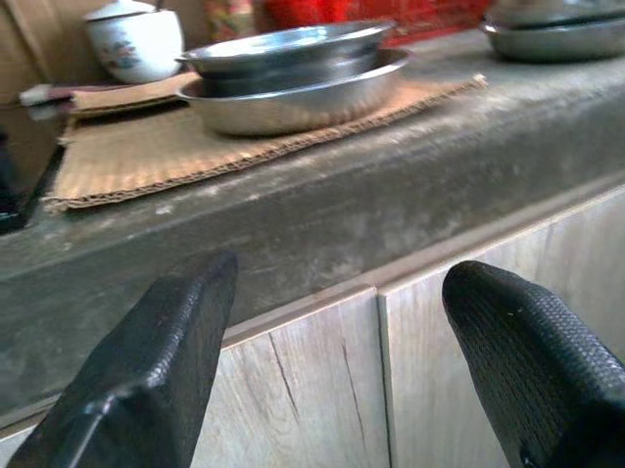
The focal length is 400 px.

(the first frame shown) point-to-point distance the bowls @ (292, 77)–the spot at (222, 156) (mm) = 64
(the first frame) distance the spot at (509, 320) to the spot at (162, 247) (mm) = 164
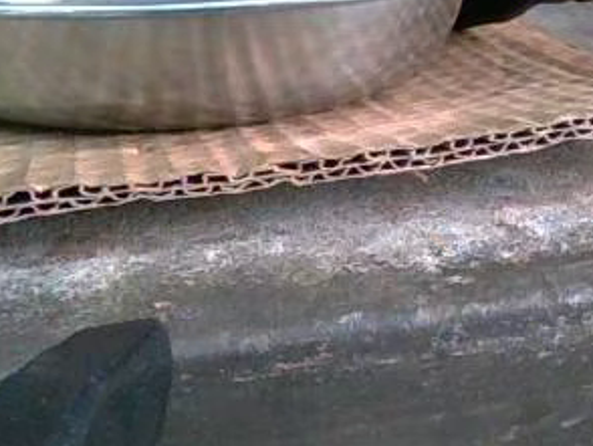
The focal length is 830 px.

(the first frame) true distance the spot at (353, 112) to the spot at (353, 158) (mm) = 40
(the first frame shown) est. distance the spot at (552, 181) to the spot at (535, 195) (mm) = 16
